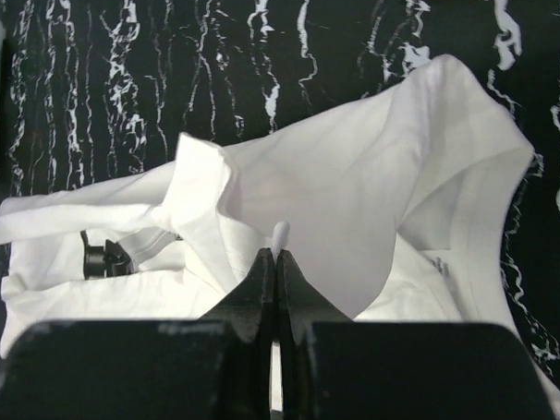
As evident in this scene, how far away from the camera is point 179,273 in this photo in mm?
356

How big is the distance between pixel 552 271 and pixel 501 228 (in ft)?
0.118

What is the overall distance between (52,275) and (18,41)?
0.398 m

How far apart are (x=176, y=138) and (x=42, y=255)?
0.299 m

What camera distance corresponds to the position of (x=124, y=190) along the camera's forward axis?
0.400m

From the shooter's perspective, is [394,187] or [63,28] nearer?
[394,187]

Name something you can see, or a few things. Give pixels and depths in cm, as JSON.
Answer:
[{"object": "white t-shirt", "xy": [350, 198], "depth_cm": 25.4}]

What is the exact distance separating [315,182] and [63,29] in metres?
0.477

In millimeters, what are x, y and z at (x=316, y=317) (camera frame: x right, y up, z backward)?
(8, -24, -81)

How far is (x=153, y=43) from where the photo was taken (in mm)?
409

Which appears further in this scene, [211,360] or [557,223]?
[557,223]

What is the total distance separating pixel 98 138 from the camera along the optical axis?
457 millimetres

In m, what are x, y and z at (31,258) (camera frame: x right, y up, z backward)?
(-0.362, -0.071, -0.521)

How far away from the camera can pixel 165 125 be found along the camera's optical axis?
391 mm

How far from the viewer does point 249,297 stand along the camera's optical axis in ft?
0.309

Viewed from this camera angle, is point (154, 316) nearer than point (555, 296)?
No

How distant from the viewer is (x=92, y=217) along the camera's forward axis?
40.6 cm

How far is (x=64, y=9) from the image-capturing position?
519 millimetres
